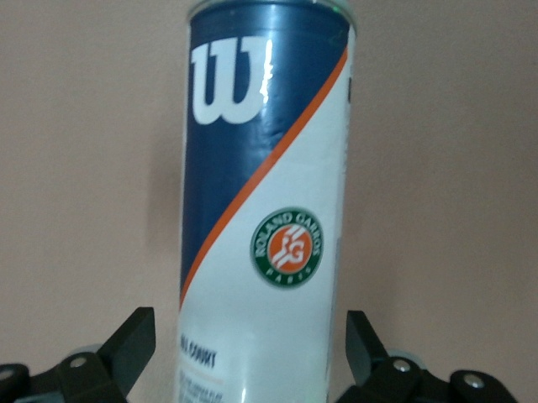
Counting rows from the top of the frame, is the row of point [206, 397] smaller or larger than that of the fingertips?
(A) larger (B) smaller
A
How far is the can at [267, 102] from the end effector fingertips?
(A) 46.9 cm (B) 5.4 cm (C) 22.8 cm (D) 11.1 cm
D
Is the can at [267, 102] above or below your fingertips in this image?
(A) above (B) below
A
